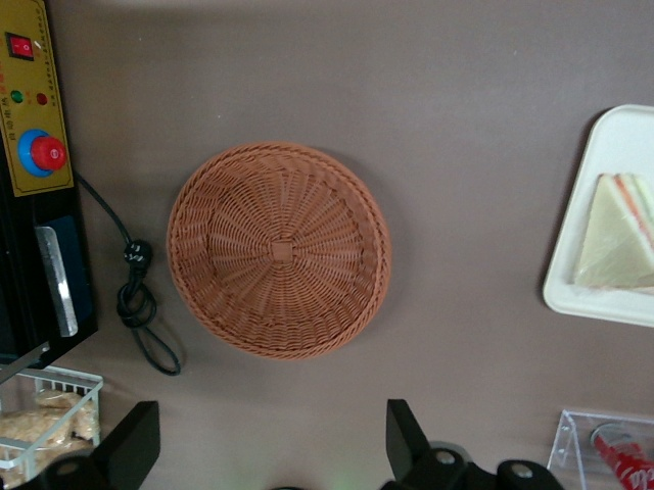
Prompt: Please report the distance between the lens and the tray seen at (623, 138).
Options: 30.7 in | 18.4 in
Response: 18.4 in

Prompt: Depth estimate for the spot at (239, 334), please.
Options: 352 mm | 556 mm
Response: 556 mm

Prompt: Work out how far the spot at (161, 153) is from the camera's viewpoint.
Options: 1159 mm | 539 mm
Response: 539 mm

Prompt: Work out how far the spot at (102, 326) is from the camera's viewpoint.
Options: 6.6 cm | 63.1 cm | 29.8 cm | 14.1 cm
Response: 63.1 cm

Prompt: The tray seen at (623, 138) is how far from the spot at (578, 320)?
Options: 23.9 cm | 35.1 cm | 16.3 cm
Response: 23.9 cm

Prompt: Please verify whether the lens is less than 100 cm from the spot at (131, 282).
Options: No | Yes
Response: Yes

